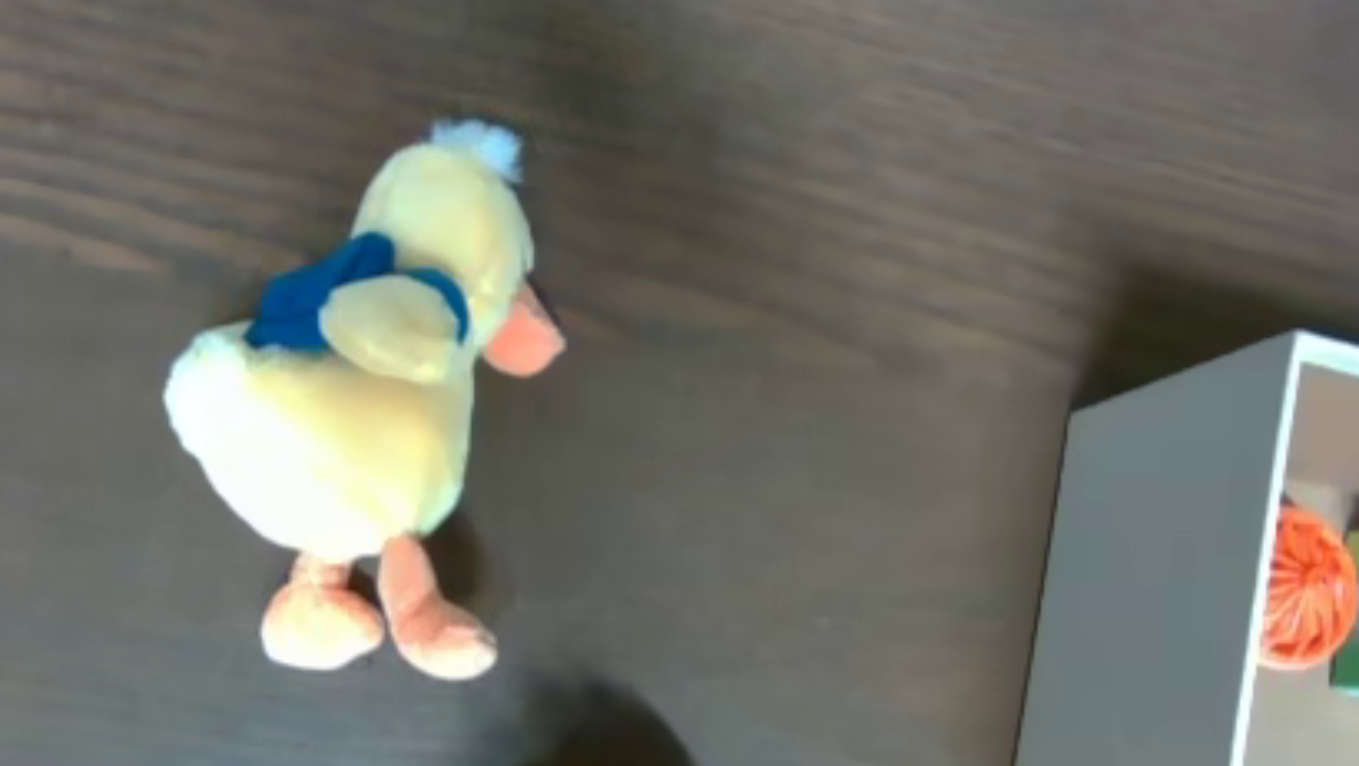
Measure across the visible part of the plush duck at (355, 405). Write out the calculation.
Physical span ~ 14.2 cm
Edge pixels: (300, 664), (411, 148)
Span in pixels = sqrt((411 - 300)**2 + (664 - 148)**2) = 528 px
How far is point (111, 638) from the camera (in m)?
0.305
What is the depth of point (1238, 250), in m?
0.379
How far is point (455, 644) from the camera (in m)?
0.277
